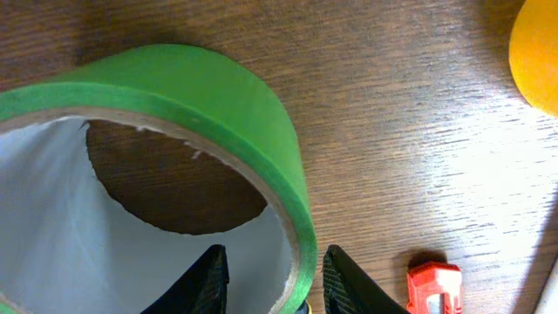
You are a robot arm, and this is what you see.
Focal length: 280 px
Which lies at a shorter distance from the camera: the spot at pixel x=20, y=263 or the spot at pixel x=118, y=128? the spot at pixel x=20, y=263
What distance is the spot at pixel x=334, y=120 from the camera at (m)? 0.105 meters
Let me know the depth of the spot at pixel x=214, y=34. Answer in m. 0.090 meters
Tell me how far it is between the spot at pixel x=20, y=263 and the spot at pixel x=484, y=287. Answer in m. 0.200 meters
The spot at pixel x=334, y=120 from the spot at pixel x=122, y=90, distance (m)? 0.074 meters
